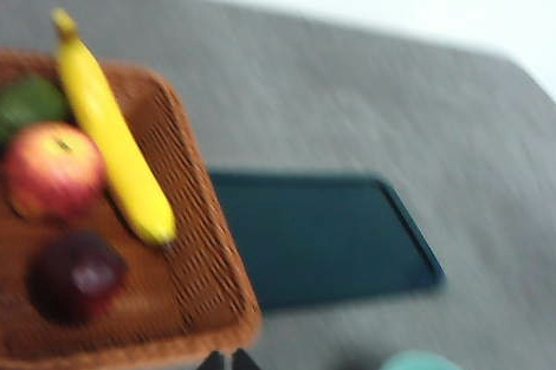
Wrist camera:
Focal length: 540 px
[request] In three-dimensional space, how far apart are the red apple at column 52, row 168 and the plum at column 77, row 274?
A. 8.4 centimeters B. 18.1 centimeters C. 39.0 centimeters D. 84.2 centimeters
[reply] A.
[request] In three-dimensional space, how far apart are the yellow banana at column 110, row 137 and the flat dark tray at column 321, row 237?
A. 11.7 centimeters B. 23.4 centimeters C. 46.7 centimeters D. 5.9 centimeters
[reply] B.
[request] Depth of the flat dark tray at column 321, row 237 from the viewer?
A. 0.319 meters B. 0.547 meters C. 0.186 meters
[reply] B.
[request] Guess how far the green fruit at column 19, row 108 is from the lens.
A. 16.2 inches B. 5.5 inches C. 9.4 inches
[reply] A.
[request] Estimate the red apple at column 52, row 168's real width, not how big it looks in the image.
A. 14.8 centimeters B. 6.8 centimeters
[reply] B.
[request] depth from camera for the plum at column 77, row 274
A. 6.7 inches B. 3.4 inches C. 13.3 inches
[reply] C.
